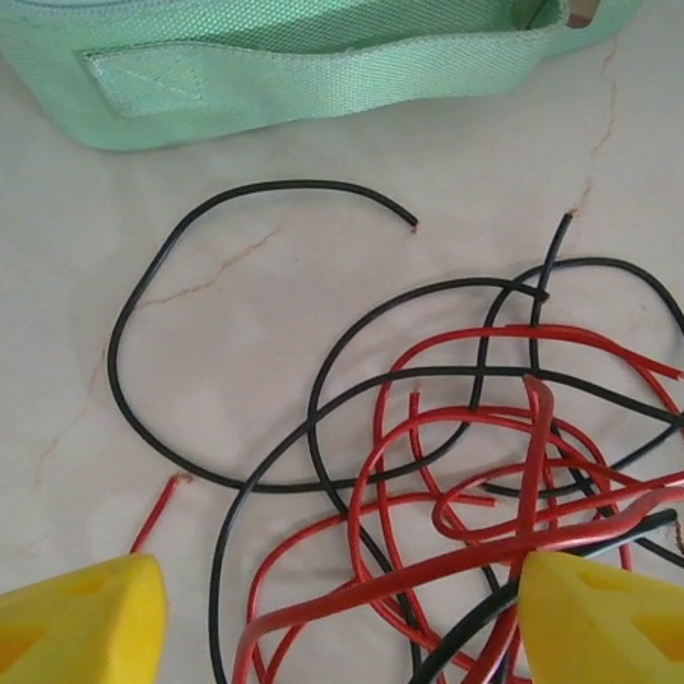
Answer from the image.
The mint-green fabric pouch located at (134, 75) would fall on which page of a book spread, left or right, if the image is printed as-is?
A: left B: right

A

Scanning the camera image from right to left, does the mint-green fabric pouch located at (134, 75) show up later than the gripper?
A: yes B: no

A

